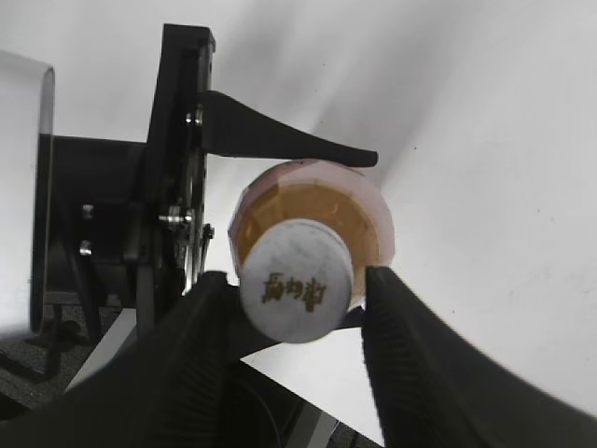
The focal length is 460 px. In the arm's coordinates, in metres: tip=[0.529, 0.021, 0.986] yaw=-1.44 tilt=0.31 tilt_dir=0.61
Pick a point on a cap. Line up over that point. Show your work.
Cap: at (297, 292)
Spot straight below the gripper: (296, 303)
Offset right in the picture ≈ 0.002 m
Offset up in the picture ≈ 0.008 m
Picture right, in the arm's axes = (cos(yaw), sin(yaw)) = (cos(-1.44), sin(-1.44)) = (0.130, -0.991)
Picture up, in the arm's axes = (-sin(yaw), cos(yaw)) = (0.991, 0.130)
Move = offset right × picture right + offset up × picture up = 0.002 × (0.130, -0.991) + 0.008 × (0.991, 0.130) = (0.008, -0.001) m
Target = tip + move = (0.529, 0.021) + (0.008, -0.001) = (0.537, 0.020) m
Distance to move = √(0.008² + (-0.001)²) = 0.008 m
Lined up before the move (within 0.02 m)? 0.008 < 0.02, so yes
